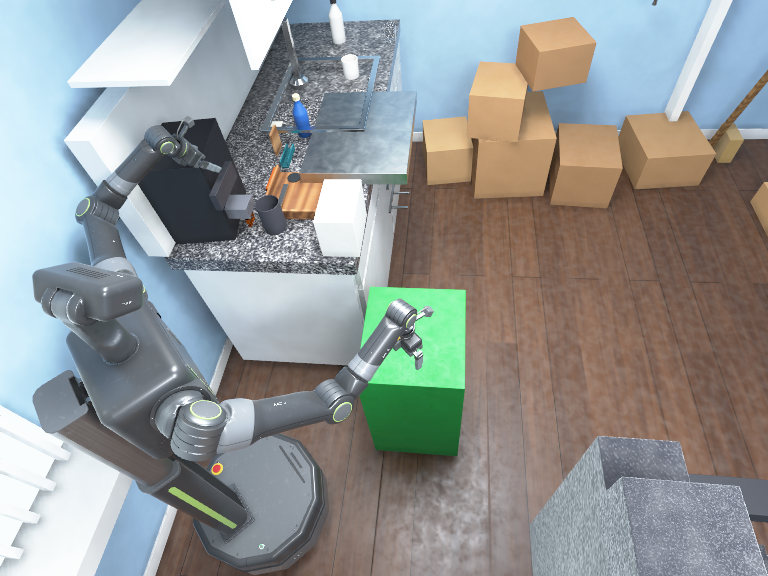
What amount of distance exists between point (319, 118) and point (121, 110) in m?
0.893

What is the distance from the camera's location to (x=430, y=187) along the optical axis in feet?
10.822

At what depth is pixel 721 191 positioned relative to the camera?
304.0 cm

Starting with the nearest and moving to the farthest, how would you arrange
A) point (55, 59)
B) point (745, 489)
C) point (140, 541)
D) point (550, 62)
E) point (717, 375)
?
1. point (745, 489)
2. point (55, 59)
3. point (140, 541)
4. point (717, 375)
5. point (550, 62)

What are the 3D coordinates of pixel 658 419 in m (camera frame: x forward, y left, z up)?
(2.216, -1.273, -0.610)

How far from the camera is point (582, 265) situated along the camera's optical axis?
278.5 centimetres

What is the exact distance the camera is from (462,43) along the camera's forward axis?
9.909 feet

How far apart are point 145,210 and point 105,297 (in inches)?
36.90

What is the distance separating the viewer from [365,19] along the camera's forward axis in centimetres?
296.6

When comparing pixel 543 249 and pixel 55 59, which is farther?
pixel 543 249

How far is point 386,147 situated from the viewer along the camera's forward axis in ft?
6.709

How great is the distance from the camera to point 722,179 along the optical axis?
310.3 cm

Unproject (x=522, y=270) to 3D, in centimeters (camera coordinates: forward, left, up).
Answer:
(280.1, -81.2, 10.3)

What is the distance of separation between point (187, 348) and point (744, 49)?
3.584m

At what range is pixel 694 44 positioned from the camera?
110.77 inches

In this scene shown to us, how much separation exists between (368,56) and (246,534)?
2298 mm

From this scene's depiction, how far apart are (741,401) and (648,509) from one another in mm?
2139

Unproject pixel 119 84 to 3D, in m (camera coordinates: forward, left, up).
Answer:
(1.320, 0.731, 0.562)

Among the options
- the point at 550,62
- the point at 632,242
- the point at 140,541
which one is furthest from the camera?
the point at 632,242

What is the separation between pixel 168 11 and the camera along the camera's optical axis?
5.105 feet

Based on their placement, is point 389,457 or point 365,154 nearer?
point 365,154

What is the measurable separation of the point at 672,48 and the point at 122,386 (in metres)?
3.426
